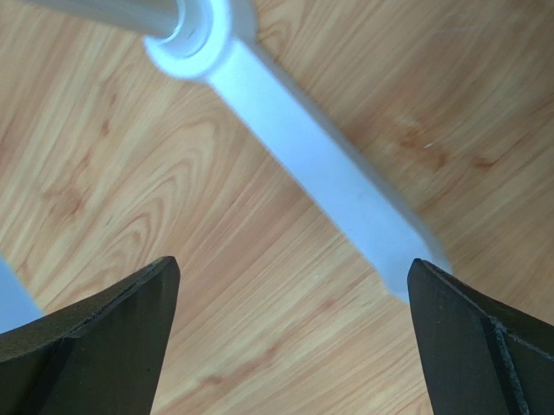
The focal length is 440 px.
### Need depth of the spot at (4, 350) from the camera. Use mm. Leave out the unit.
74

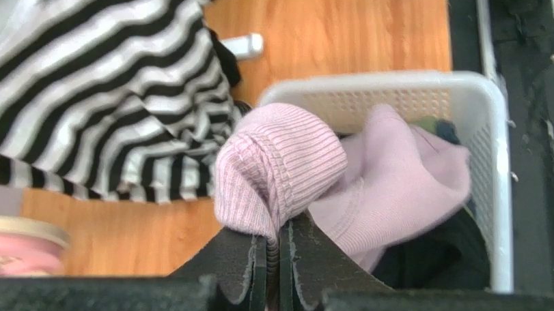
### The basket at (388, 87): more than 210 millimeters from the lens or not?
yes

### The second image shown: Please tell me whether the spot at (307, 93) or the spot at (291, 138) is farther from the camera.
spot at (307, 93)

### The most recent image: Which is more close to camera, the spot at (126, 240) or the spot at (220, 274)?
spot at (220, 274)

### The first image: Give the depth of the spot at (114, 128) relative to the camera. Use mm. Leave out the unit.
305

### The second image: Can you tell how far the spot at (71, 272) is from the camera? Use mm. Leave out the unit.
688

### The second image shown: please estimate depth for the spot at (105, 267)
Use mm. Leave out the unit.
669

